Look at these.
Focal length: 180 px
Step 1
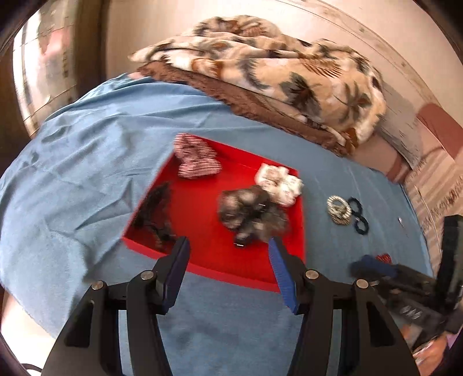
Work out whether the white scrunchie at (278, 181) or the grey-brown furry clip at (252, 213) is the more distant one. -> The white scrunchie lies farther out.
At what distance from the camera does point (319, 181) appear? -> It's roughly 0.402 m from the lens.
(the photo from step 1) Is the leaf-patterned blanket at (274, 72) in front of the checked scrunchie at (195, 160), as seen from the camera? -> No
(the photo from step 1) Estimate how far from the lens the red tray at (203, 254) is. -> It's 0.227 m away.
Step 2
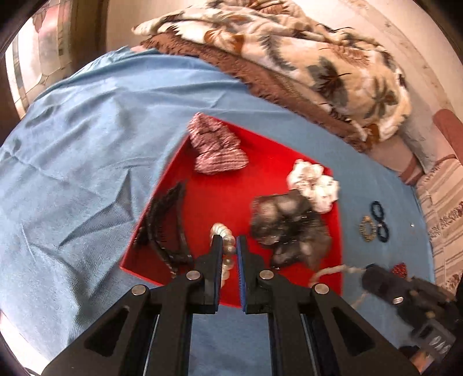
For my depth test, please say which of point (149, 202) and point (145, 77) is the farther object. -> Point (145, 77) lies farther out.
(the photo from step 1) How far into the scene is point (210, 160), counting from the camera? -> Point (210, 160) sits about 0.304 m away.
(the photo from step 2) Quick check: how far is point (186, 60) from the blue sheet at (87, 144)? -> It comes to 0.351 m.
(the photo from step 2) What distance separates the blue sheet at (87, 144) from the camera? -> Close to 0.201 m.
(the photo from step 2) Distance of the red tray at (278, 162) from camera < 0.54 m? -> Yes
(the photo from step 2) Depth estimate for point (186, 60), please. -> Maybe 0.374 m.
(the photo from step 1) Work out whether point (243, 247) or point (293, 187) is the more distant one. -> That would be point (293, 187).
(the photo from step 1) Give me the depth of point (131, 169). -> Somewhere near 0.286 m.
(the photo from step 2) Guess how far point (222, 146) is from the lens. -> Somewhere near 0.231 m.
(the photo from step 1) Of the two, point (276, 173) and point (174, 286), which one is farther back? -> Point (276, 173).
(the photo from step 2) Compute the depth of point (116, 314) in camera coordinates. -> I'd estimate 0.047 m.
